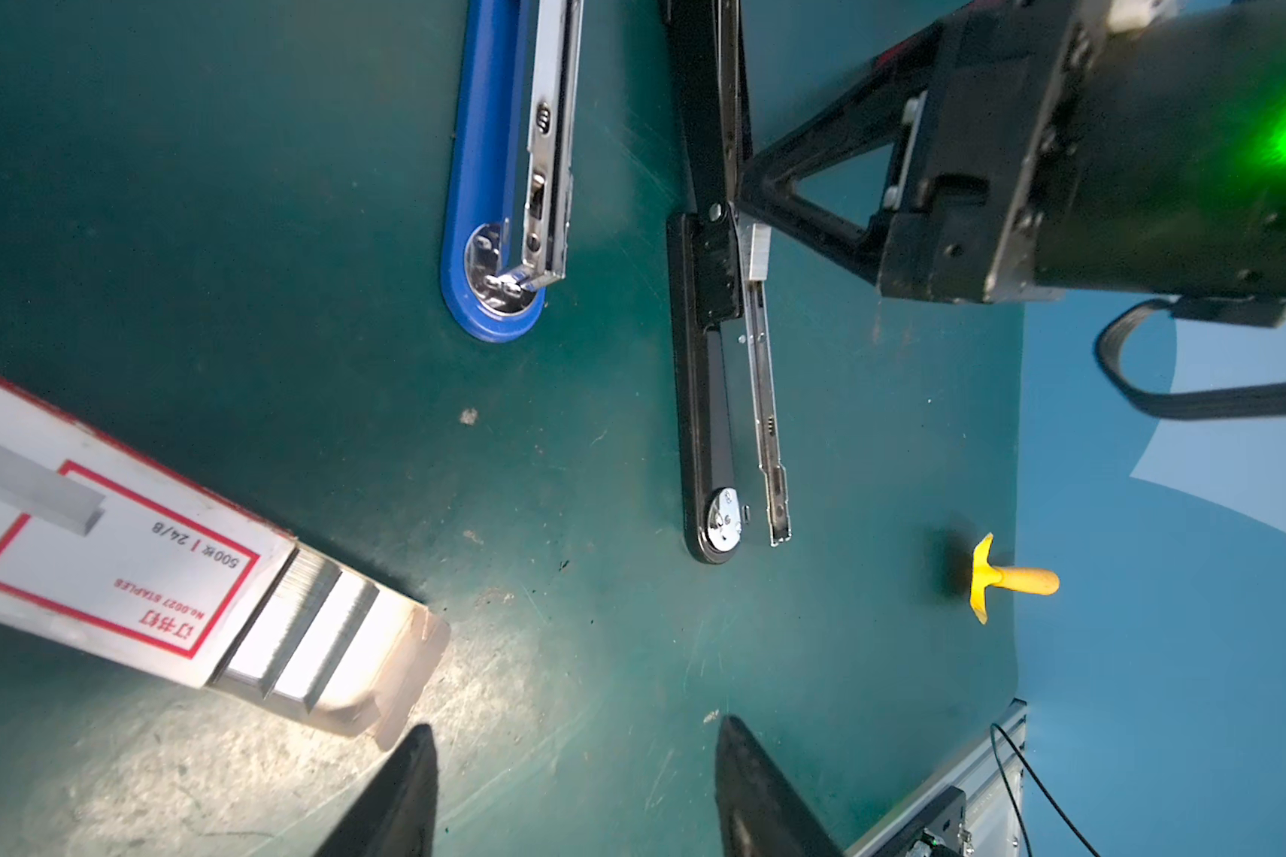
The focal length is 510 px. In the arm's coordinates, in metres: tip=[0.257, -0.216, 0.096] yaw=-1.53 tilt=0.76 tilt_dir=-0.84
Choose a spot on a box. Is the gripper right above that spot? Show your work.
Box: pixel (25, 523)
Going straight down, the gripper lands at: (418, 612)
Error right in the image ≈ -0.084 m
Error up in the image ≈ 0.035 m
Image right, in the arm's axes = (cos(yaw), sin(yaw)) = (cos(-1.53), sin(-1.53)) = (0.041, -0.999)
Image up, in the arm's axes = (-sin(yaw), cos(yaw)) = (0.999, 0.041)
Move = error right * image right + error up * image up = -0.084 * (0.041, -0.999) + 0.035 * (0.999, 0.041) = (0.032, 0.085) m
Goal = tip + move = (0.257, -0.216) + (0.032, 0.085) = (0.289, -0.131) m
Length of the move = sqrt(0.032^2 + 0.085^2) = 0.091 m
Lined up (within 0.02 m)? 0.091 >= 0.02, so no
